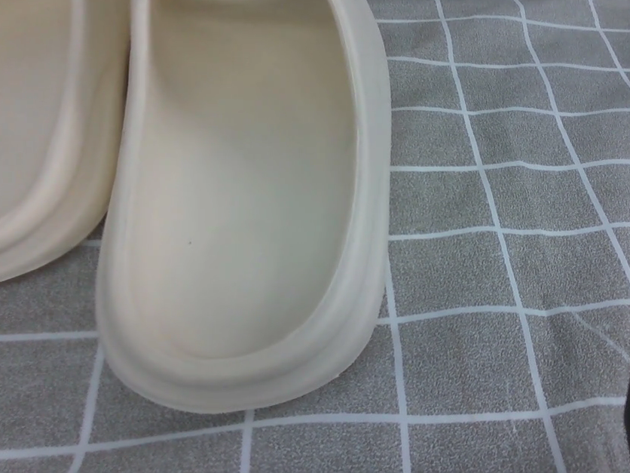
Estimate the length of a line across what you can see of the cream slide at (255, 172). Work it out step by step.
Actual size ≈ 9.1 cm
Edge pixels: (118, 160), (389, 185)
Size in the image = √((389 - 118)² + (185 - 160)²) = 272 px
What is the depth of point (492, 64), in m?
0.361
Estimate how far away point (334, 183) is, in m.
0.252
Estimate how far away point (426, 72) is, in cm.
34.7
